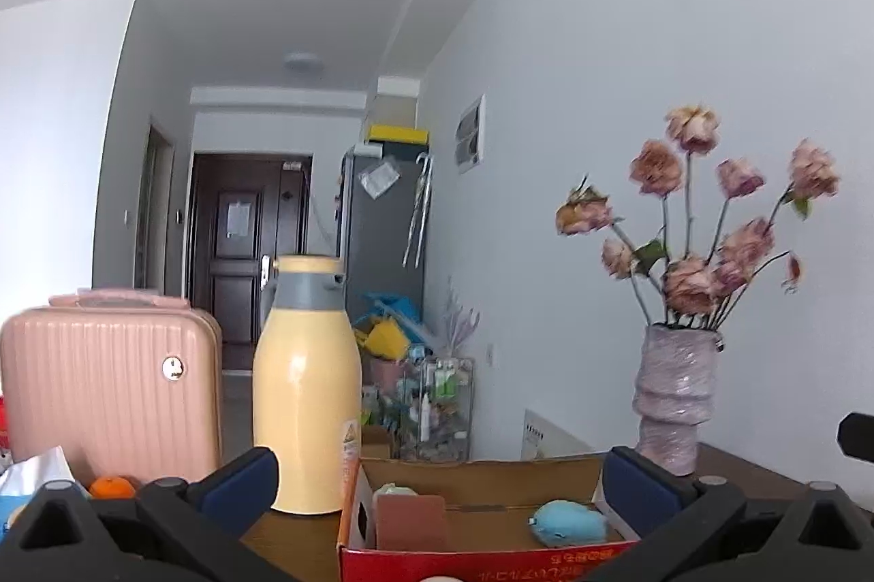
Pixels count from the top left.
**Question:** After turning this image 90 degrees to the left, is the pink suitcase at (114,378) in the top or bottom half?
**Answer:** bottom

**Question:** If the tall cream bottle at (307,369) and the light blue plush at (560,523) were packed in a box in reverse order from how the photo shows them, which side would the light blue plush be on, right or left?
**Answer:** left

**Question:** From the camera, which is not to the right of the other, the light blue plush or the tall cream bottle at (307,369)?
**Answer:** the tall cream bottle

